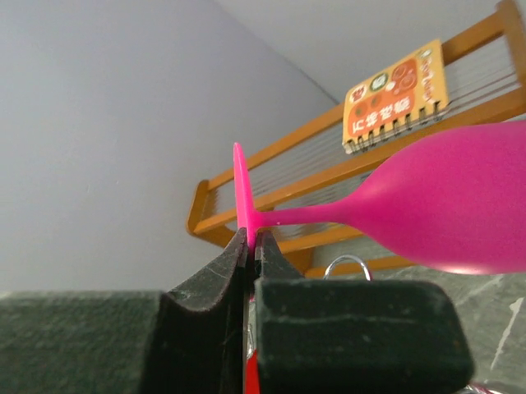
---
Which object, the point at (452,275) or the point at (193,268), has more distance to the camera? point at (193,268)
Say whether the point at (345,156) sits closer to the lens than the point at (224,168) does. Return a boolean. true
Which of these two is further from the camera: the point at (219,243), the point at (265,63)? point at (265,63)
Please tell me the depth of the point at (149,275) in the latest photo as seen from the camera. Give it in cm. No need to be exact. 70
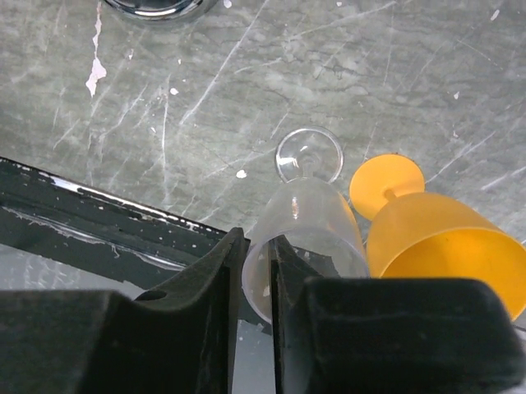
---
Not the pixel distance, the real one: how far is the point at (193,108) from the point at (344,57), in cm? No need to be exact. 15
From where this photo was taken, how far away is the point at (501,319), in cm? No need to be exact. 3
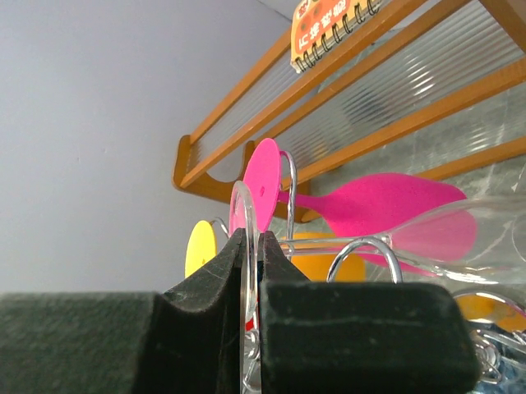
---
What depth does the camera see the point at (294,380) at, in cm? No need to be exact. 3
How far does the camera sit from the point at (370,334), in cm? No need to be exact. 3
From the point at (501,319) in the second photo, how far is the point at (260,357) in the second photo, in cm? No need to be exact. 46
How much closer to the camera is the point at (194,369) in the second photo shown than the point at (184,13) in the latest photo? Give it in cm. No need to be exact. 60
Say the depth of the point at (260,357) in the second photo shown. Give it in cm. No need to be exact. 44
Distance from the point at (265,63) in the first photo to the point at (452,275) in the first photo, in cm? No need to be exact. 57
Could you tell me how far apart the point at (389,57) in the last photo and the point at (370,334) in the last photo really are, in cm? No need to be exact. 45
